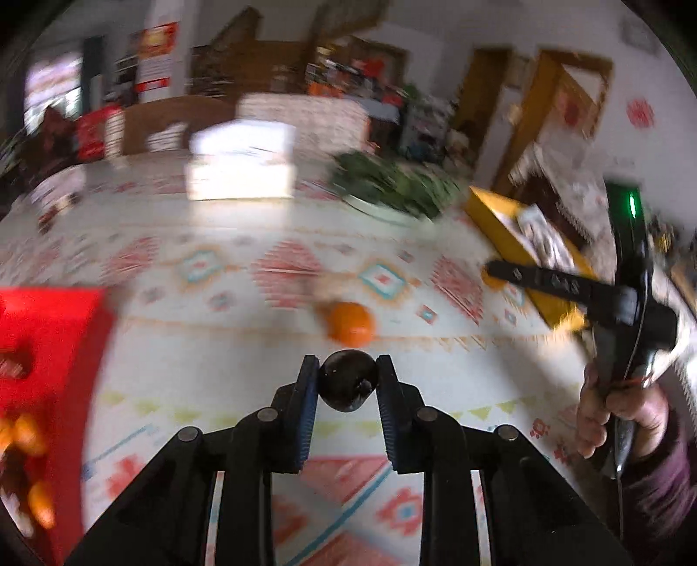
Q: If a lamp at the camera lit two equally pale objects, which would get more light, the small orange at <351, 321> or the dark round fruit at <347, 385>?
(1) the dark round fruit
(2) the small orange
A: 1
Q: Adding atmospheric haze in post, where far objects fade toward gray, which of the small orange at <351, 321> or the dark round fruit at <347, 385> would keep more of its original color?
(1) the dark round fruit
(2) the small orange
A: 1
